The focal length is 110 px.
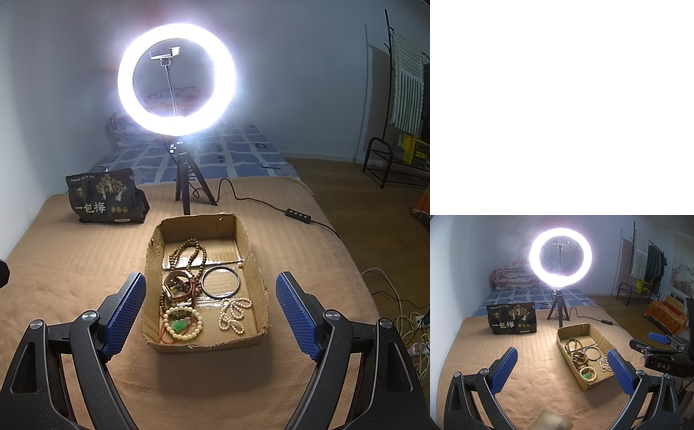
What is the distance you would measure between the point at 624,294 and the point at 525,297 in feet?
7.448

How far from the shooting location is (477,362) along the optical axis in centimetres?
31.5

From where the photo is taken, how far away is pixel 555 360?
391mm

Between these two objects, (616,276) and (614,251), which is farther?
(616,276)

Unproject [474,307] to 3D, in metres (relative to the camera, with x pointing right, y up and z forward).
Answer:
(-0.690, 0.109, 0.644)

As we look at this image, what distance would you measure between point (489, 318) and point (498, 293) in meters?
0.719

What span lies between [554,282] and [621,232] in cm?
226.0

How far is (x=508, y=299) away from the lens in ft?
2.823

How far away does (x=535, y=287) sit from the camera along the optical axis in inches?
45.98

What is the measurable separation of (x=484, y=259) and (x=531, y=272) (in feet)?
1.821

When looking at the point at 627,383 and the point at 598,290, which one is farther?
the point at 598,290

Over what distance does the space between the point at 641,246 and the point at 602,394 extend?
2.335 meters

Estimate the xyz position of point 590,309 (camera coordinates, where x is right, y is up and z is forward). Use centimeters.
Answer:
(20.6, 9.1, 76.6)

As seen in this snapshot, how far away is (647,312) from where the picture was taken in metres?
1.368

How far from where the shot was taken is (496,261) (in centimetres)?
107.9

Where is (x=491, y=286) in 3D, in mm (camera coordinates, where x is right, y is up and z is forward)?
(-811, 404, 1013)

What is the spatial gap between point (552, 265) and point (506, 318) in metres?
0.919

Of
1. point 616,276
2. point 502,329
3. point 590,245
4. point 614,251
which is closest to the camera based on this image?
point 502,329

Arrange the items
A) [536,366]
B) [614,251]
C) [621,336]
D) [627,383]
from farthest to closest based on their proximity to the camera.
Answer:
1. [614,251]
2. [621,336]
3. [536,366]
4. [627,383]

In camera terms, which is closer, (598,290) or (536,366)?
(536,366)

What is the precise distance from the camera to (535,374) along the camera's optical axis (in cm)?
33.0

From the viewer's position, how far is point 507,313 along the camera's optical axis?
0.451 meters

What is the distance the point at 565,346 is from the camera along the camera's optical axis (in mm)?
431
